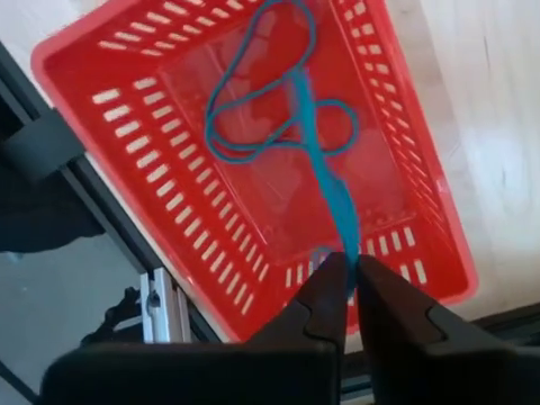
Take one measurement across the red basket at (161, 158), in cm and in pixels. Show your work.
True span ≈ 11.3 cm
Edge pixels: (127, 203), (419, 104)
Apparent span = √((419 - 127)² + (203 - 104)²) = 308 px
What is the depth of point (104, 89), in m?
0.139
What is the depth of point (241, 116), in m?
0.179
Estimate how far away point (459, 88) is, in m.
0.168
